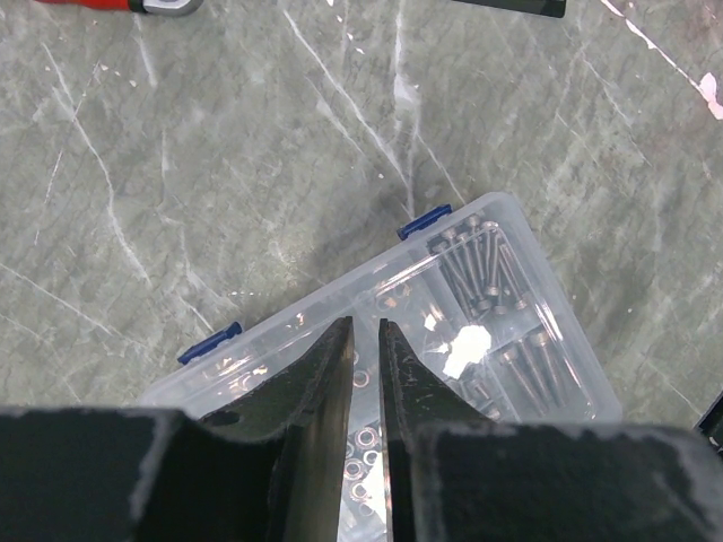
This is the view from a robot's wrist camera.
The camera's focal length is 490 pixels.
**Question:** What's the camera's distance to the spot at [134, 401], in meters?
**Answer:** 0.271 m

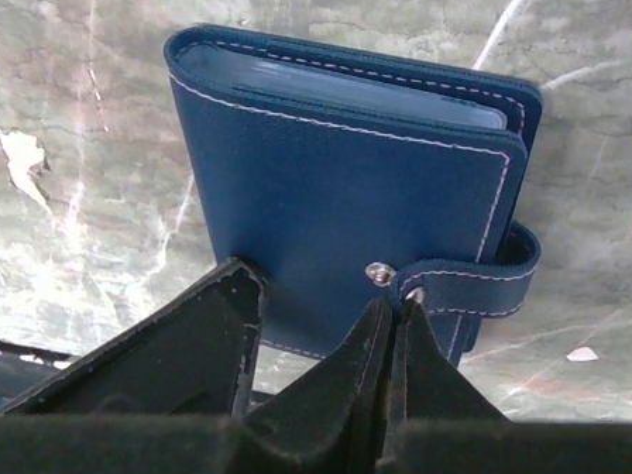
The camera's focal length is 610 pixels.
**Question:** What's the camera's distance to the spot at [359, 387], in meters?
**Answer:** 0.089 m

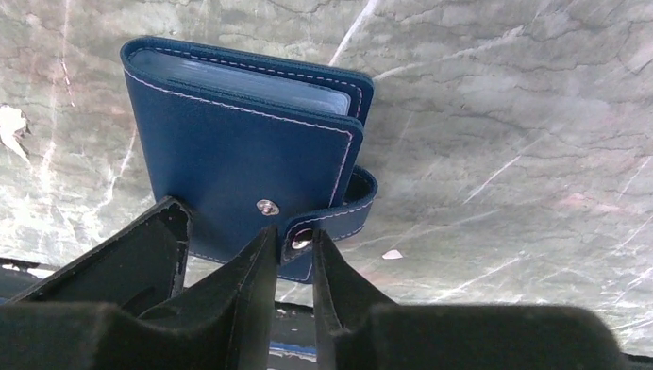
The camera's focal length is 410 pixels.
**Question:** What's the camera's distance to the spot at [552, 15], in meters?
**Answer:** 0.110 m

